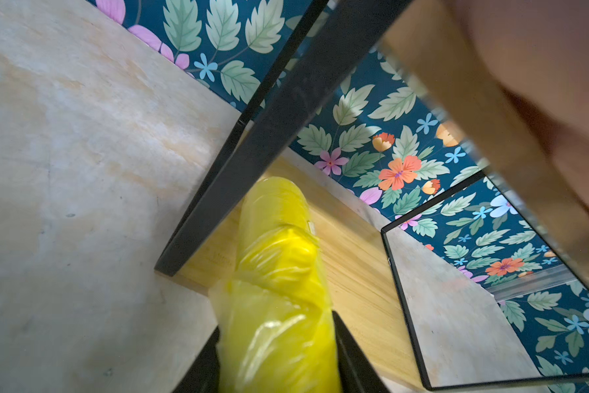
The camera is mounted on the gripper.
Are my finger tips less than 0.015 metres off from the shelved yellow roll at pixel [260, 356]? No
